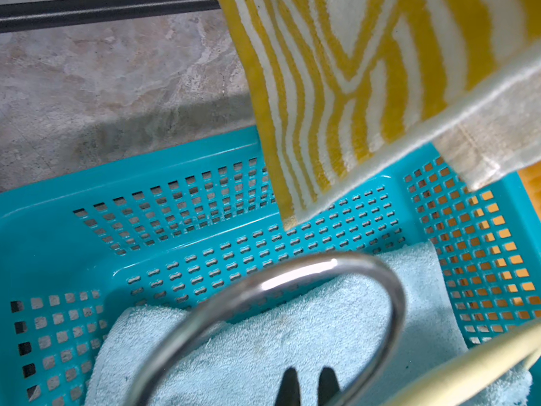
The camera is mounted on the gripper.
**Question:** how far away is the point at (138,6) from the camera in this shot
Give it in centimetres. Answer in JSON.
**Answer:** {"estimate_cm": 32.0}

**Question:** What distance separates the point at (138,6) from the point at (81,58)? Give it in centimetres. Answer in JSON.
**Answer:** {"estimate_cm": 7.0}

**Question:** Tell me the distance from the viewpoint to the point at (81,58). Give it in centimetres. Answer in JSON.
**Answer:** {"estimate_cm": 31.2}

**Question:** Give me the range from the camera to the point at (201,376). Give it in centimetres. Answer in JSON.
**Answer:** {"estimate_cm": 24.3}

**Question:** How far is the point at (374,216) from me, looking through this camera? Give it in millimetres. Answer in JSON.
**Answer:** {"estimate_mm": 317}

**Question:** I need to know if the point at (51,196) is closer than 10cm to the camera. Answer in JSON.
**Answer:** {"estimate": false}

